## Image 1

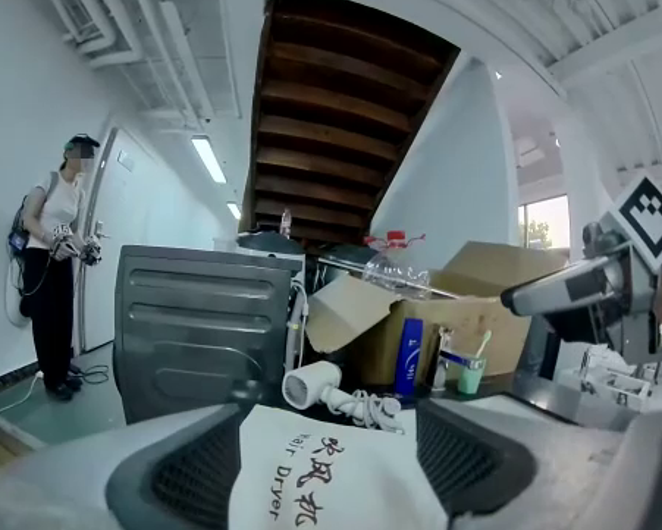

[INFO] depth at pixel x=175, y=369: 50 centimeters.
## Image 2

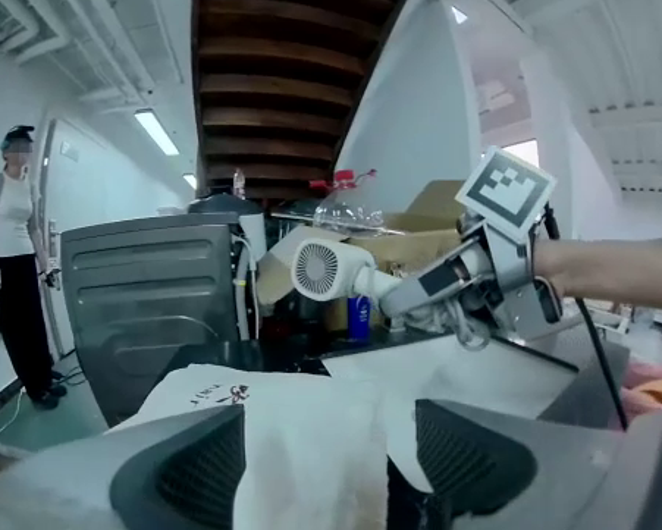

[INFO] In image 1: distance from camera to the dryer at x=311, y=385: 35 centimeters.
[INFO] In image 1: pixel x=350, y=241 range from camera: 255 centimeters.
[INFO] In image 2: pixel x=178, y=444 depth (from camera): 4 centimeters.
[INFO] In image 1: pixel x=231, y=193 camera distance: 414 centimeters.
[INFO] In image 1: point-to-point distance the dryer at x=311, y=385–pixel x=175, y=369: 43 centimeters.
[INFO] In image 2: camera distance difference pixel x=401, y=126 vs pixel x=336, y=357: 94 centimeters.
